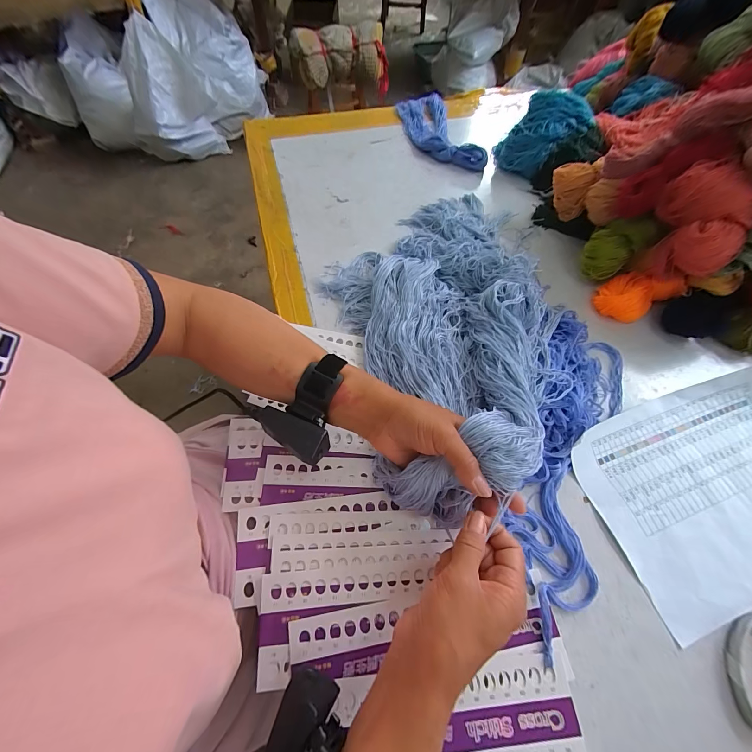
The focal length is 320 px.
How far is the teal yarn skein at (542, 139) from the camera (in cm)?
59.7
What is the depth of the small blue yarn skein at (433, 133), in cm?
66.5
